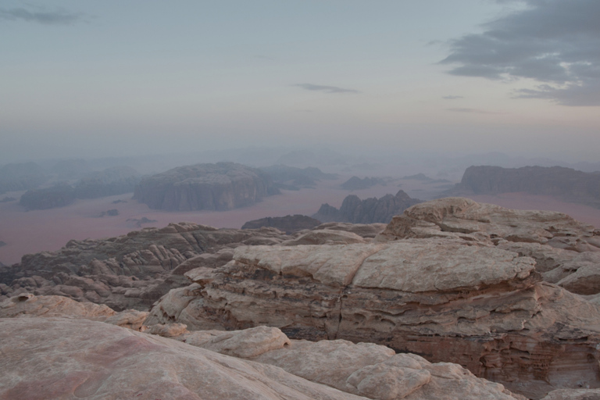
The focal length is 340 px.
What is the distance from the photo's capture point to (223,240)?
191ft

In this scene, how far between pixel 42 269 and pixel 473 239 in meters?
59.7

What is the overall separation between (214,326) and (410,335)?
411 inches

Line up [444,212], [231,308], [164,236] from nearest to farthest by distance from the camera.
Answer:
[231,308]
[444,212]
[164,236]

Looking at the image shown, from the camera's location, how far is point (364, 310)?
15.6 meters

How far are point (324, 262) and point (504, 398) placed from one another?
9.99 meters

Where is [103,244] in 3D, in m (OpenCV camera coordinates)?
(-33.17, 7.58, 58.03)

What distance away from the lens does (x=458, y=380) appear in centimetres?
964

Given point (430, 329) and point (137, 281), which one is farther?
point (137, 281)

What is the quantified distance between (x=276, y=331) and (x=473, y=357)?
314 inches

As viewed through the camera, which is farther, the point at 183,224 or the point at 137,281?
the point at 183,224

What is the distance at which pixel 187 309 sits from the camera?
20219 millimetres

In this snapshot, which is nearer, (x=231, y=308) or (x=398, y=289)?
(x=398, y=289)

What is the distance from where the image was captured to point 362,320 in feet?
51.6

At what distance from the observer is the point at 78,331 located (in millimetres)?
8656

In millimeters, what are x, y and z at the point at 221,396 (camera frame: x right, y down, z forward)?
(-1424, 3563, 6234)

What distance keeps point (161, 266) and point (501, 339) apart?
48.0 metres

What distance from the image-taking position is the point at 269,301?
690 inches

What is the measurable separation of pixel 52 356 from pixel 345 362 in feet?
25.1

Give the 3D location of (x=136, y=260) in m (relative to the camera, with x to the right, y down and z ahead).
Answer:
(-24.70, 9.14, 51.88)

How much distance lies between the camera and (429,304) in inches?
584

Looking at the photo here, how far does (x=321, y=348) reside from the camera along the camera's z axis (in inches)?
463

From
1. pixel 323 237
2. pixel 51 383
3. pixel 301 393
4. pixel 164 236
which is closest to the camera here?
pixel 51 383
